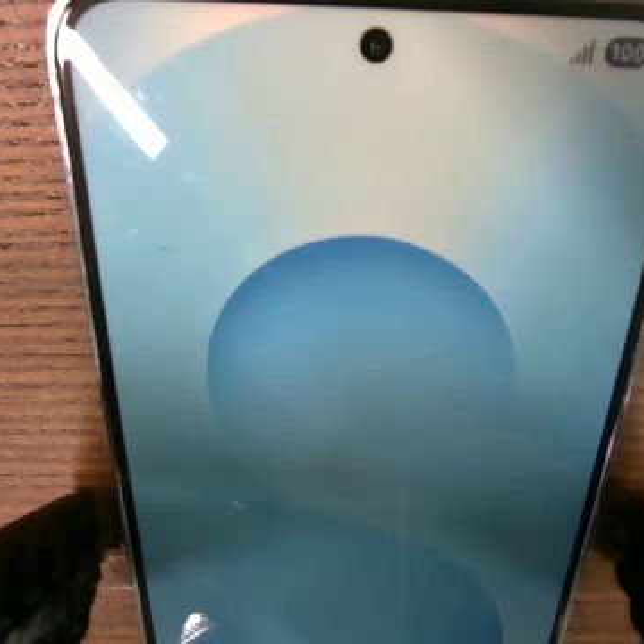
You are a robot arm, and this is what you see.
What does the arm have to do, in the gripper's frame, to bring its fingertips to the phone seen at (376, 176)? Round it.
0 centimetres to the right, 6 centimetres up and 0 centimetres back to get there.
